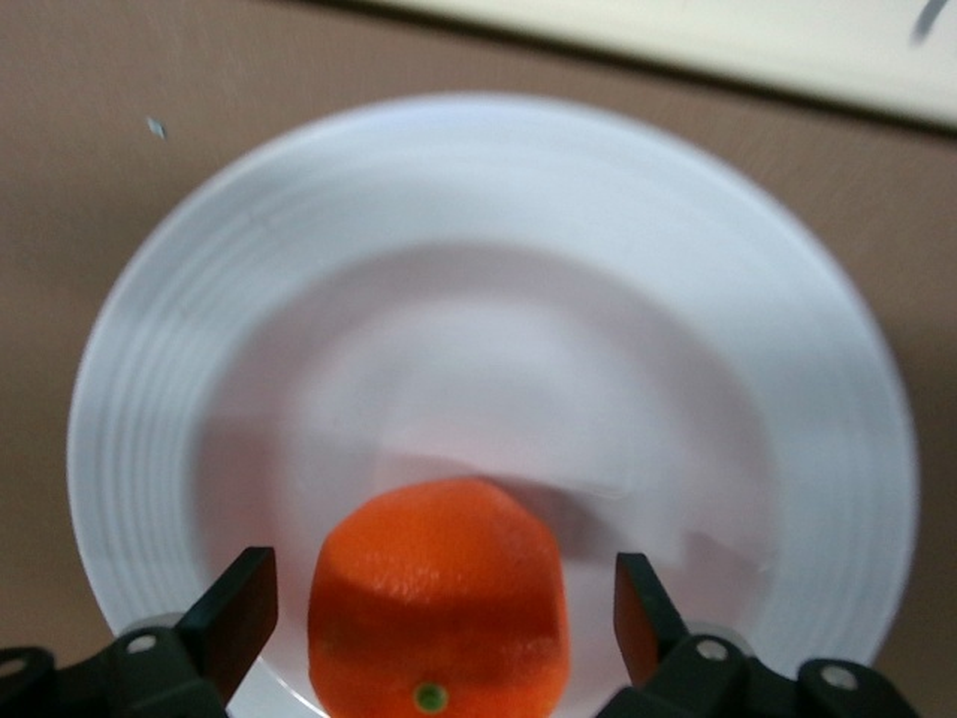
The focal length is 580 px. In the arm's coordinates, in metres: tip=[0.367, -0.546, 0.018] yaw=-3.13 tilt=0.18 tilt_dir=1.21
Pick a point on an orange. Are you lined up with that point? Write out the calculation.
Orange: at (437, 600)
Where the gripper would land: (446, 584)
Error right in the picture: about 0.002 m
Error up in the picture: about 0.015 m, ignoring height (the point only appears below the landing spot because of the viewpoint)
Picture right, in the arm's axes = (cos(yaw), sin(yaw)) = (cos(-3.13), sin(-3.13)) = (-1.000, -0.012)
Picture up, in the arm's axes = (-sin(yaw), cos(yaw)) = (0.012, -1.000)
Move = error right * picture right + error up * picture up = 0.002 * (-1.000, -0.012) + 0.015 * (0.012, -1.000) = (-0.002, -0.015) m
Target = tip + move = (0.367, -0.546) + (-0.002, -0.015) = (0.365, -0.561) m
Length of the move = sqrt((-0.002)^2 + (-0.015)^2) = 0.015 m
Lined up (within 0.02 m)? 0.015 < 0.02, so yes
